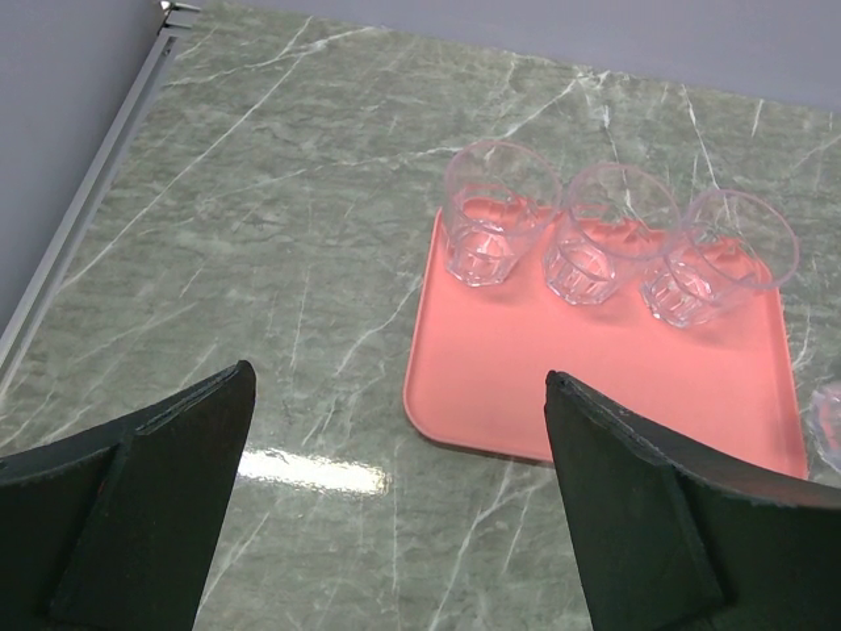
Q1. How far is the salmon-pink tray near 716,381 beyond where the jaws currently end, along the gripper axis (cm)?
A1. 14.6 cm

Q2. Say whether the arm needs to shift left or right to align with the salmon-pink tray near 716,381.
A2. right

